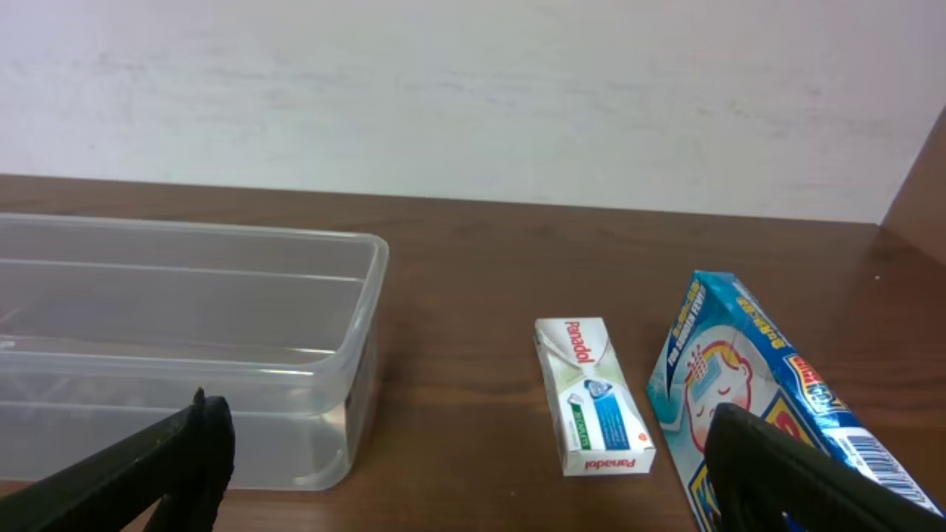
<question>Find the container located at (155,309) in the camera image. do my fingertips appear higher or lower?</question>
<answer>The fingertips are lower in the camera image.</answer>
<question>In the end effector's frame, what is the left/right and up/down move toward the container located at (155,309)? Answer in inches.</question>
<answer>To center the container located at (155,309) on the tool axis, the gripper moves 8.8 in to the left and 3.9 in down.</answer>
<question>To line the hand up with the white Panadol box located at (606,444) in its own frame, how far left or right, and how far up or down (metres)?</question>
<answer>It's 0.077 m to the right and 0.134 m down in the gripper's frame.</answer>
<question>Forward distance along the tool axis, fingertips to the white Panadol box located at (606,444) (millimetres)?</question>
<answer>Approx. 133 mm.</answer>
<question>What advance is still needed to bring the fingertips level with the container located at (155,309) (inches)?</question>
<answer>Around 8.7 in to go.</answer>
